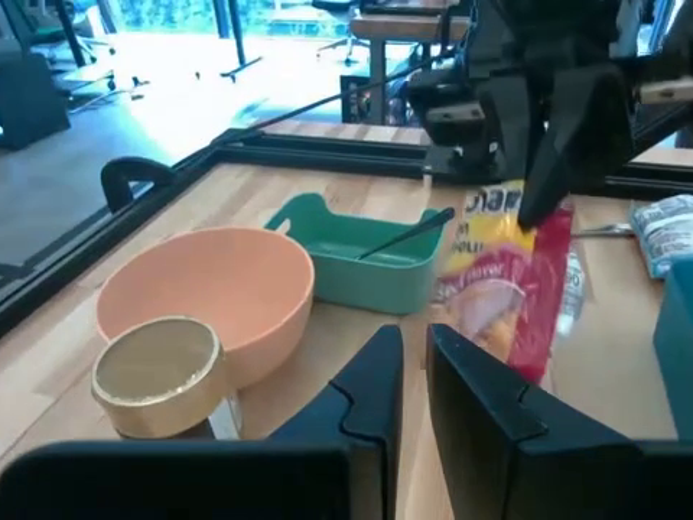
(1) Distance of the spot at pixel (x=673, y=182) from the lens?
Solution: 21.5 inches.
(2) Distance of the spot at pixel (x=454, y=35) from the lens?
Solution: 63.0 inches.
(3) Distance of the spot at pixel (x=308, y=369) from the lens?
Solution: 14.3 inches.
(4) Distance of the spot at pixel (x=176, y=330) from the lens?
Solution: 9.8 inches.
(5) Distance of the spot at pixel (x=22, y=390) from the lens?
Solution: 14.3 inches.
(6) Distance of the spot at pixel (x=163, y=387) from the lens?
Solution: 9.7 inches.
